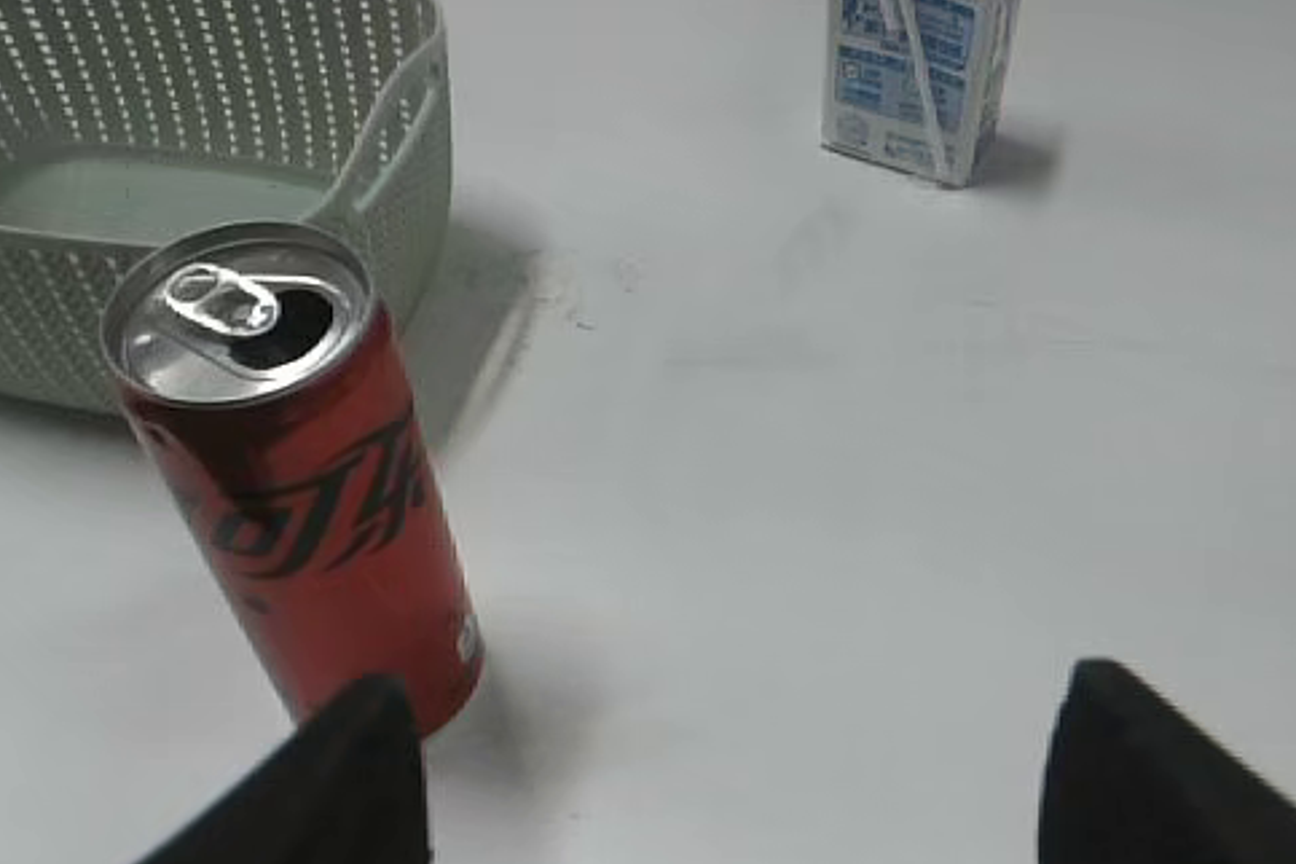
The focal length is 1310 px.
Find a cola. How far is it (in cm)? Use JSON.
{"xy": [307, 511], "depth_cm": 28.2}
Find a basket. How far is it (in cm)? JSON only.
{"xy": [25, 304], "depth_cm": 38.8}
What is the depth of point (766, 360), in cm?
46.7
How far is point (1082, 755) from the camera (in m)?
0.110
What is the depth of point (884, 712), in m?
0.380
